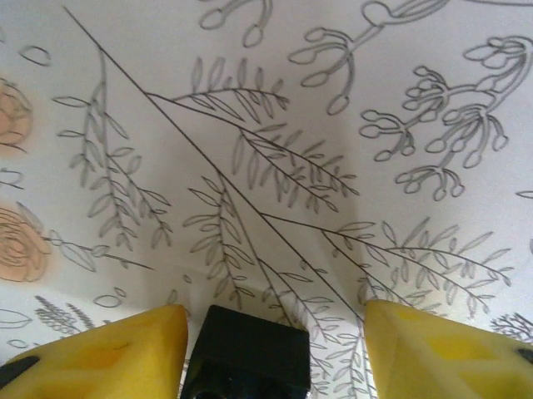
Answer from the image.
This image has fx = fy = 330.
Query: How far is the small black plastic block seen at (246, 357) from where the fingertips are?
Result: around 1.4 centimetres
